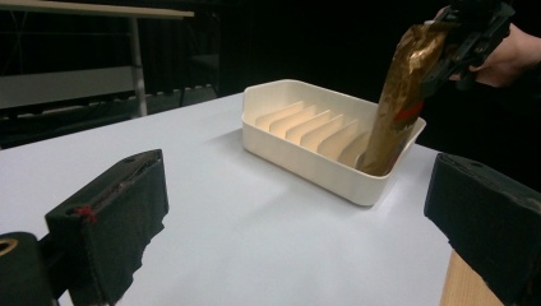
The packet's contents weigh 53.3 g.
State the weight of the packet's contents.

The packet's contents weigh 53.3 g.

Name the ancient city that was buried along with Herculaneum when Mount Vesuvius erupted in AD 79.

The city was Pompeii.

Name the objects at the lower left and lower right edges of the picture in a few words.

dark gripper jaws

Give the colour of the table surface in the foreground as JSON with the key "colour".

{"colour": "white"}

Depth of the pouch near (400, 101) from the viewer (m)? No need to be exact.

0.29 m

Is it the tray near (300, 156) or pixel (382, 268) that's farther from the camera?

The tray near (300, 156)

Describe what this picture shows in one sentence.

A hand-held gripper holds a shiny gold-brown packet in a cream-coloured rack with dividers on a white table, with another gripper's dark jaws in the foreground.

